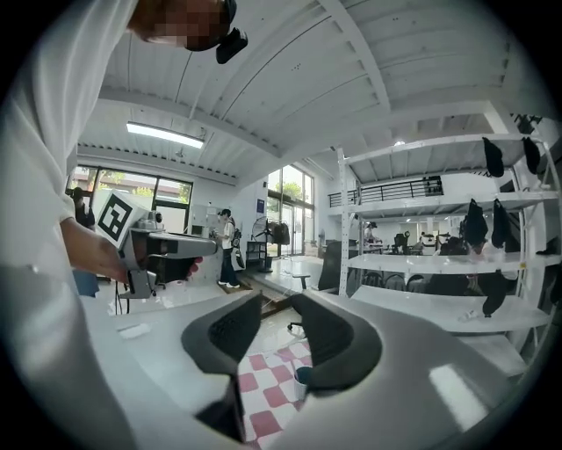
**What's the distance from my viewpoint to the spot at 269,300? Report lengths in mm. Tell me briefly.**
In this image, the depth of the spot at 269,300 is roughly 1964 millimetres.

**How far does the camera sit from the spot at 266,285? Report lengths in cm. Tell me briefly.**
The spot at 266,285 has a depth from the camera of 260.9 centimetres.

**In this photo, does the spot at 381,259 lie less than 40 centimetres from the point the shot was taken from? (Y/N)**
N.

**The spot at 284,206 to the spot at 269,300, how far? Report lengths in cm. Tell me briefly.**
Going straight from the spot at 284,206 to the spot at 269,300 covers 396.4 centimetres.

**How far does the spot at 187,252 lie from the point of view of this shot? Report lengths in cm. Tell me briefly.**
From the lens, the spot at 187,252 is about 16.7 centimetres away.

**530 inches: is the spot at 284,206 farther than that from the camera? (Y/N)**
N.

